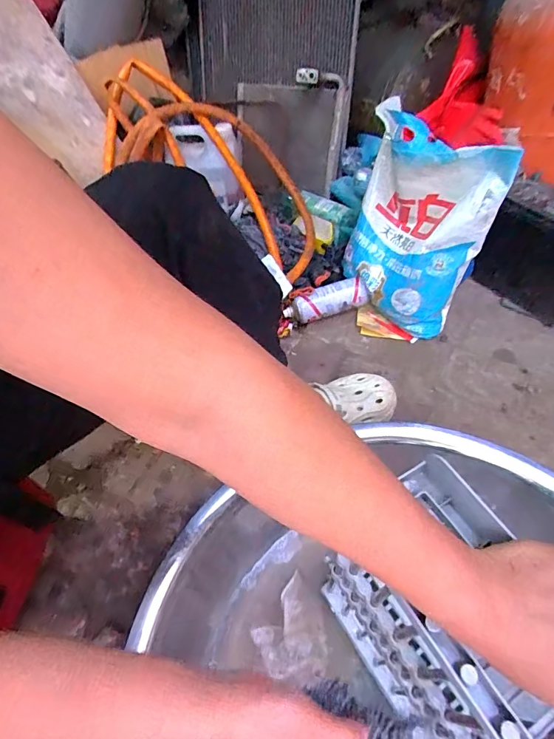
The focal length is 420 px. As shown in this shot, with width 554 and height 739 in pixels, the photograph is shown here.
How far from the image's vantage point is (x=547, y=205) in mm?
809

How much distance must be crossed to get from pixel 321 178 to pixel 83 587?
41.21 inches

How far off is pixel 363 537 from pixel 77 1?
4.085 feet

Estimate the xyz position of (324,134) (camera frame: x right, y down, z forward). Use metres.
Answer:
(0.122, -0.602, 1.077)

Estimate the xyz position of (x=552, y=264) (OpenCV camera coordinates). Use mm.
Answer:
(545, -208, 828)

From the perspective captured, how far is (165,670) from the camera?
12.97 inches

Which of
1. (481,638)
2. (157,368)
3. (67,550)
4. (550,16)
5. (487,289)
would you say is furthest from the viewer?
(487,289)

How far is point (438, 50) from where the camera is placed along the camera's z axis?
1.05 m

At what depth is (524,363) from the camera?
830 millimetres

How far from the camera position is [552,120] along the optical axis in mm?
870

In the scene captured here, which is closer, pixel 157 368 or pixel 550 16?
pixel 157 368

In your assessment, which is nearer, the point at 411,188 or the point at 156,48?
the point at 411,188

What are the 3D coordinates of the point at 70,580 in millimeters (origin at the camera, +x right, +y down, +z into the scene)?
(-310, 317, 630)

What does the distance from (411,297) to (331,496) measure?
0.69 m

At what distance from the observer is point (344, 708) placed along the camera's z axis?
0.35 metres

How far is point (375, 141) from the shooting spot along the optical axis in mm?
1029

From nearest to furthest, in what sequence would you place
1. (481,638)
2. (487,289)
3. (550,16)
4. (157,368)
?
(157,368)
(481,638)
(550,16)
(487,289)

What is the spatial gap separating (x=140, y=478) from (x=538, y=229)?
34.43 inches

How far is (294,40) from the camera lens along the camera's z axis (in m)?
1.17

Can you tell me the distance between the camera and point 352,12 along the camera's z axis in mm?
1037

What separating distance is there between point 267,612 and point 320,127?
1077 mm

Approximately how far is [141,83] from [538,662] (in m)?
1.23
